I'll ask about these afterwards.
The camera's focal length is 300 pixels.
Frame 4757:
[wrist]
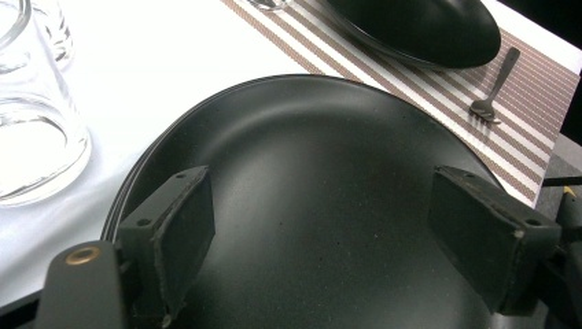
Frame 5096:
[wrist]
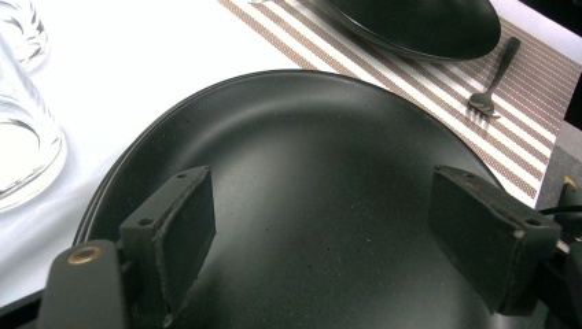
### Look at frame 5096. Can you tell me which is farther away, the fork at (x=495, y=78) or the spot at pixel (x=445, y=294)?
the fork at (x=495, y=78)

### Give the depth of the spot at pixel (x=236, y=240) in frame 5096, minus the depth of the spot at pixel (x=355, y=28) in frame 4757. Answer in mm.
-109 millimetres

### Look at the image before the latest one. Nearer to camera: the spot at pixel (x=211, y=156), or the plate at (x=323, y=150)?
the spot at pixel (x=211, y=156)

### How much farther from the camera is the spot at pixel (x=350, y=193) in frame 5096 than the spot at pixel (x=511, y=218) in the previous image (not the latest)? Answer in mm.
102 millimetres

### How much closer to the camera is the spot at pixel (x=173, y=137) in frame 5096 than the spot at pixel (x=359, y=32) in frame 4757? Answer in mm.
105 millimetres

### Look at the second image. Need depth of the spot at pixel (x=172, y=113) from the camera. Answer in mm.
approximately 149 millimetres

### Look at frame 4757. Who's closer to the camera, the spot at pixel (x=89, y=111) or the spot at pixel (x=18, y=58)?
the spot at pixel (x=18, y=58)

